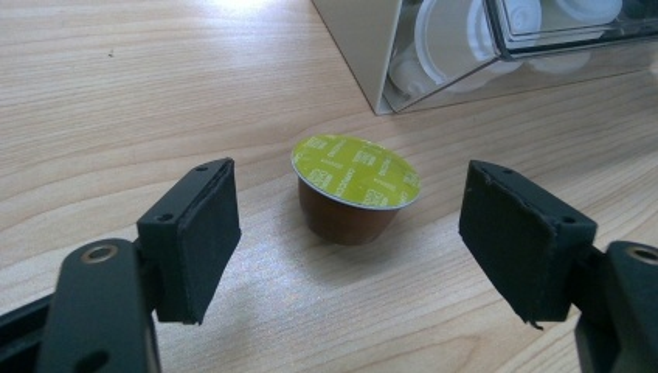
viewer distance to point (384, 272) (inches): 6.0
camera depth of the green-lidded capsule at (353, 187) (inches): 4.9
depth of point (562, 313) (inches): 3.0
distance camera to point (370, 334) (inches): 5.4
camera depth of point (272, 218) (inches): 6.2
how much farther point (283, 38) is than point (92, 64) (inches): 1.4
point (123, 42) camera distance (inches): 7.8
